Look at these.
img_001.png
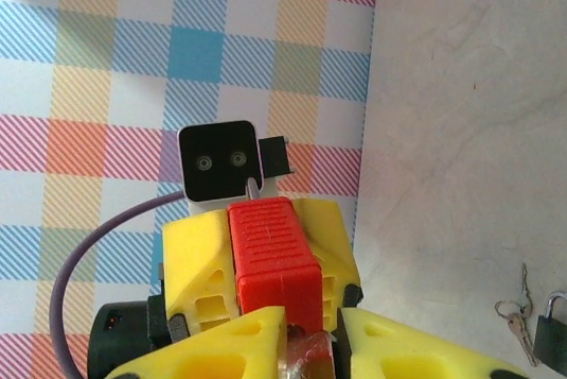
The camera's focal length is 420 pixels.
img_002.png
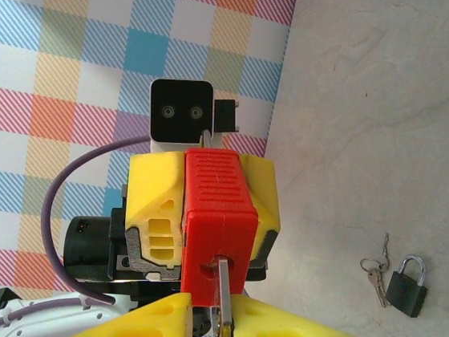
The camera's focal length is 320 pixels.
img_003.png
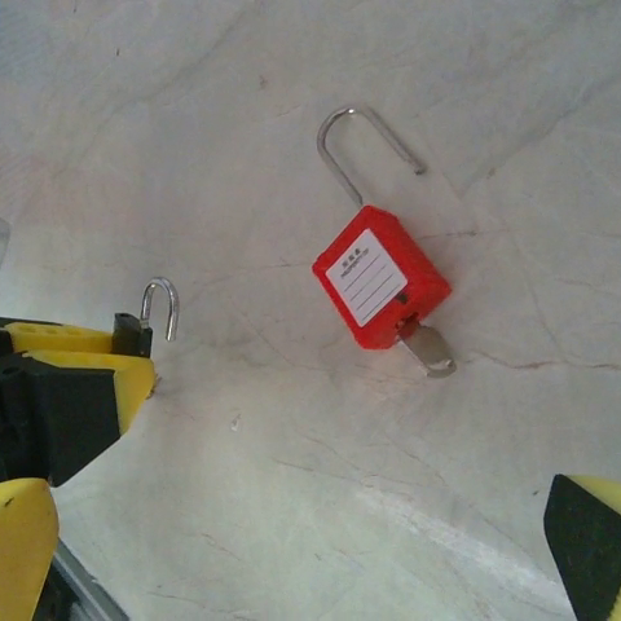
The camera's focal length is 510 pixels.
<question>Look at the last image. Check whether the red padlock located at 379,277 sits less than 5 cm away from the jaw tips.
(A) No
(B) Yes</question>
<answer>(A)</answer>
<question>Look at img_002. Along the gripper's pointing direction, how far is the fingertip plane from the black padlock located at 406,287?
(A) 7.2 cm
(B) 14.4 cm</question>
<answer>(B)</answer>
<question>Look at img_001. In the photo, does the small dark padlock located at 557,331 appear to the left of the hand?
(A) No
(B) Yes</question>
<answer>(A)</answer>
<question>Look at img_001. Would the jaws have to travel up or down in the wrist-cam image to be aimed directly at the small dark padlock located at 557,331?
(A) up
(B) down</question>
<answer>(B)</answer>
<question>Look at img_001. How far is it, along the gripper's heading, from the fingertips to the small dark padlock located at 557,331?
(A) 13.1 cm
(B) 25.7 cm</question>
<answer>(A)</answer>
